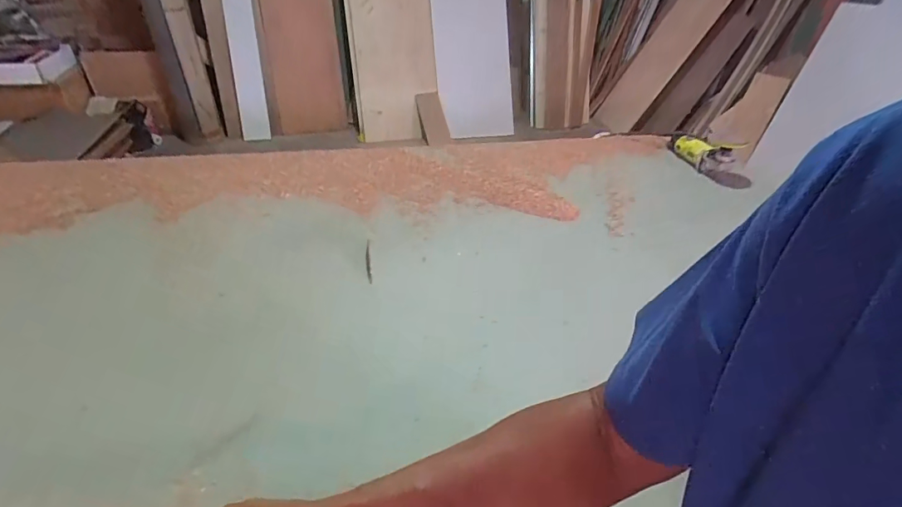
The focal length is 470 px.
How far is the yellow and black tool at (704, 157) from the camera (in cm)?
133.5
